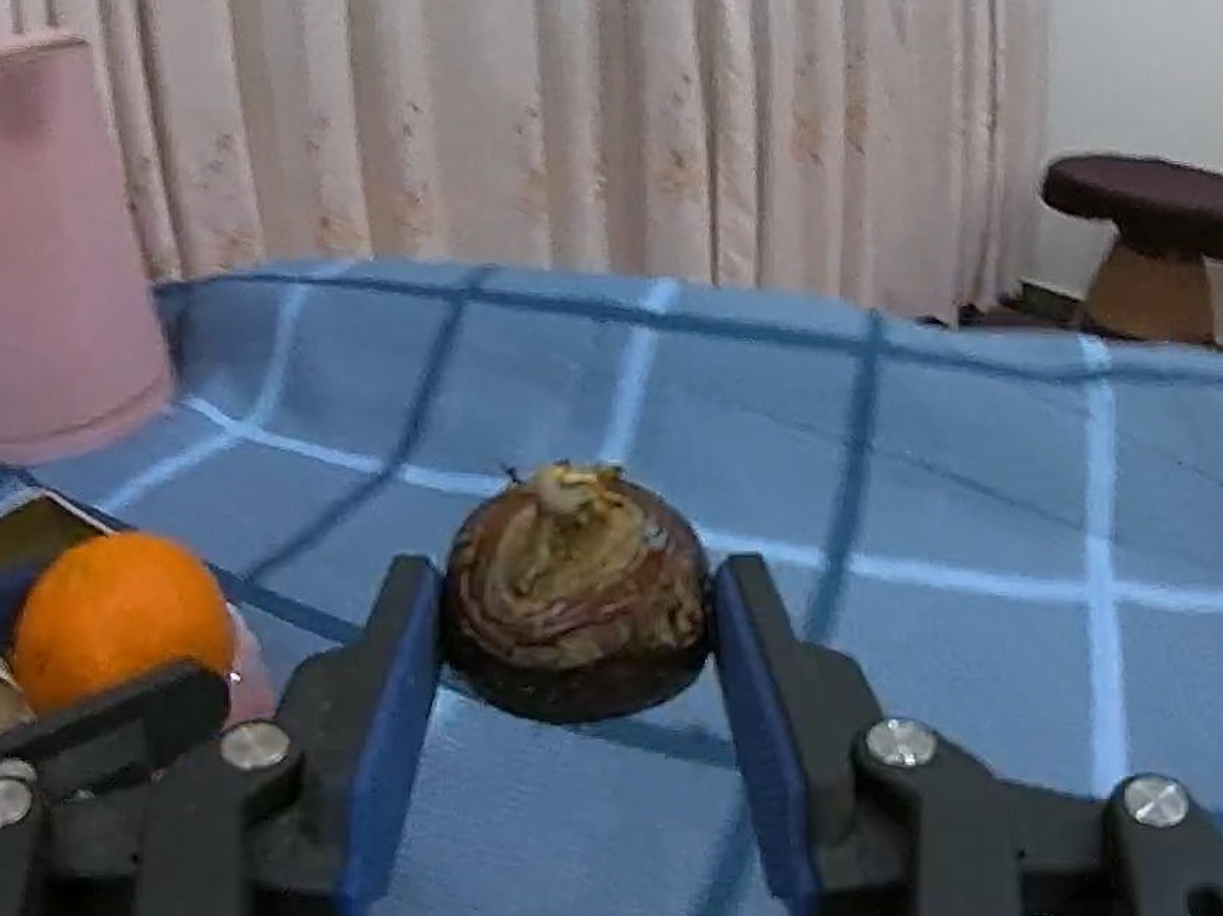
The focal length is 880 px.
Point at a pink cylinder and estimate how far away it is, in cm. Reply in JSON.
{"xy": [13, 159], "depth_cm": 37.3}
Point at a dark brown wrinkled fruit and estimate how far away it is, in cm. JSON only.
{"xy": [577, 584], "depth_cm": 11.1}
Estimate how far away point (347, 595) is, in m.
0.316
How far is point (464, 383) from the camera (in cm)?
42.7
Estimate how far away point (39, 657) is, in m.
0.132
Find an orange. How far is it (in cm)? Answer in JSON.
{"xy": [124, 604], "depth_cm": 13.8}
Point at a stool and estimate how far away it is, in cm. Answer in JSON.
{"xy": [1179, 217], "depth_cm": 154.5}
